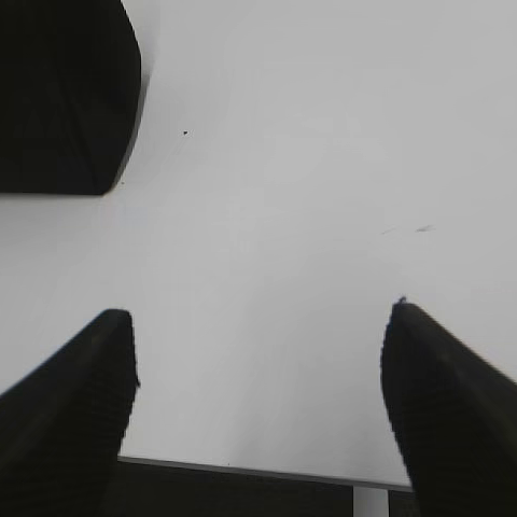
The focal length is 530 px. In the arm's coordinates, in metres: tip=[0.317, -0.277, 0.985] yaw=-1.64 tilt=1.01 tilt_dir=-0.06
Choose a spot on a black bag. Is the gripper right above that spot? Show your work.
Black bag: pixel (38, 98)
Going straight down, the gripper lands at: (262, 495)
Error right in the image ≈ -0.149 m
Error up in the image ≈ 0.238 m
Image right, in the arm's axes = (cos(yaw), sin(yaw)) = (cos(-1.64), sin(-1.64)) = (-0.069, -0.998)
Image up, in the arm's axes = (-sin(yaw), cos(yaw)) = (0.998, -0.069)
Move = error right × image right + error up × image up = -0.149 × (-0.069, -0.998) + 0.238 × (0.998, -0.069) = (0.248, 0.132) m
Goal = tip + move = (0.317, -0.277) + (0.248, 0.132) = (0.565, -0.145) m
Distance to move = √(0.248² + 0.132²) = 0.281 m
Lined up (within 0.02 m)? 0.281 ≥ 0.02, so no
